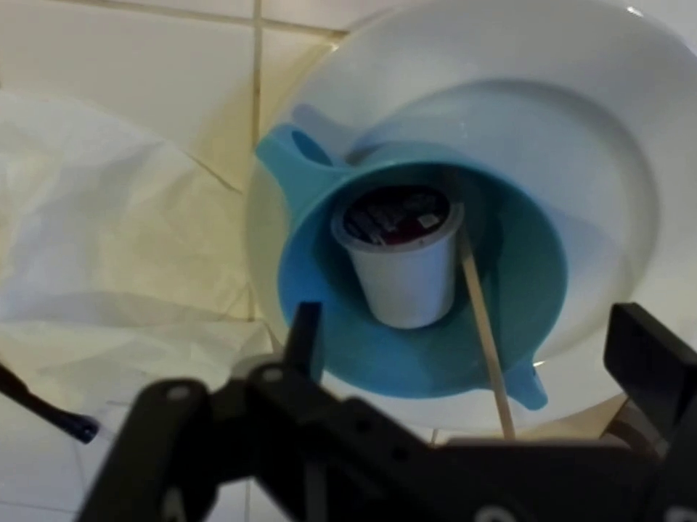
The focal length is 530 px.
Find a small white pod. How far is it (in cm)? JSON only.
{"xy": [409, 283], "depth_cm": 19.5}
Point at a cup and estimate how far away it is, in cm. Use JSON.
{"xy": [394, 362], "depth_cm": 20.9}
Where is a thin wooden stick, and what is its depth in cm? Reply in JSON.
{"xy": [481, 326], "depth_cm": 19.7}
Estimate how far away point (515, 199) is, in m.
0.179
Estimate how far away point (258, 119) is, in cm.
22.7
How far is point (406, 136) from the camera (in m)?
0.216
